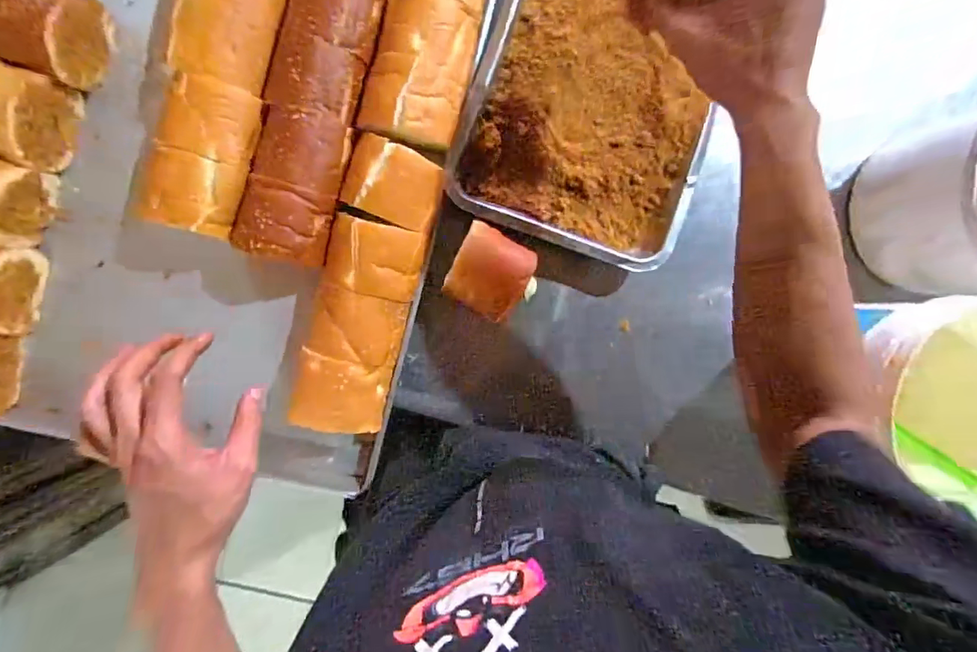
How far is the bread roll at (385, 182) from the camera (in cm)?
47.1
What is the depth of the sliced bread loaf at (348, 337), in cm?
47.5
